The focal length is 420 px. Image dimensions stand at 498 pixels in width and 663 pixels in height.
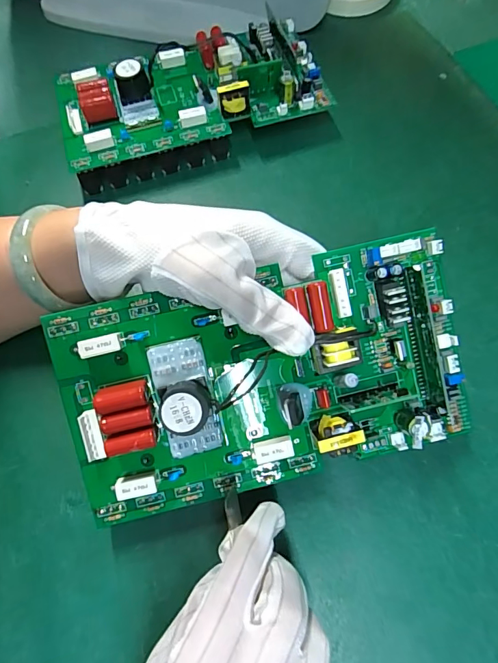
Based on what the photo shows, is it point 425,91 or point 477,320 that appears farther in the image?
point 425,91

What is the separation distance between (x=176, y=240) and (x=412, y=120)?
0.971ft

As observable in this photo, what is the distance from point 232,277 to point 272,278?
0.128 feet

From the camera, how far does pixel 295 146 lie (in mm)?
379

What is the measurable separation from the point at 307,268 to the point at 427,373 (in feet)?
0.31

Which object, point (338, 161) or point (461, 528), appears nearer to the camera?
point (461, 528)

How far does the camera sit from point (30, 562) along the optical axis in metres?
0.26

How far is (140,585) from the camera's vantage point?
0.826 ft

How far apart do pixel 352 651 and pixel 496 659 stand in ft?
0.26

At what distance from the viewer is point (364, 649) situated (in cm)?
23.6

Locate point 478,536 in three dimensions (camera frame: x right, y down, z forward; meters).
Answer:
(0.138, 0.124, 0.255)

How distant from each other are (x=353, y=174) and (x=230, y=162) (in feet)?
0.36

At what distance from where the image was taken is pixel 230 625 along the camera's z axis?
17.6cm

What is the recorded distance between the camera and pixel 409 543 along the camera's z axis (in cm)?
25.5

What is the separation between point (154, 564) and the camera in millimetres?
256

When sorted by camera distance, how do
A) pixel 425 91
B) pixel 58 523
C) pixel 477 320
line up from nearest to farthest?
pixel 58 523, pixel 477 320, pixel 425 91

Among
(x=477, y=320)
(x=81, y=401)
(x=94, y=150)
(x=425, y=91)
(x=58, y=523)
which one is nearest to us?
(x=81, y=401)

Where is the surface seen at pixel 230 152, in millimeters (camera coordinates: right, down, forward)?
(-16, -159, 377)

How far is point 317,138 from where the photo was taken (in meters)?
0.38

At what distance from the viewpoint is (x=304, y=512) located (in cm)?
26.5

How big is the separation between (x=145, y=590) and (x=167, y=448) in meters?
0.09

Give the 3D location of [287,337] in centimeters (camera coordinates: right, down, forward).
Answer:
(2.0, 0.3, 21.9)
